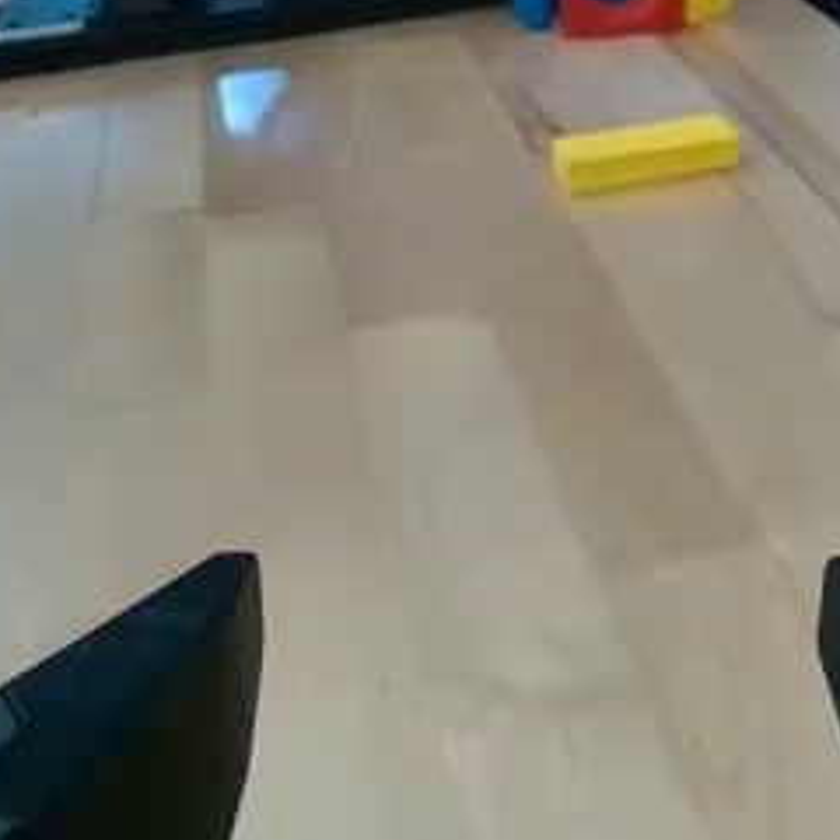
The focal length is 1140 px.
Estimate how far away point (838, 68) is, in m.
0.534
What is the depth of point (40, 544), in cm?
31.7
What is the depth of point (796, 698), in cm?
25.6
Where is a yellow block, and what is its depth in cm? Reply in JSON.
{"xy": [670, 148], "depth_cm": 45.0}
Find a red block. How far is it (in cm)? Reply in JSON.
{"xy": [593, 19], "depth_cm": 58.5}
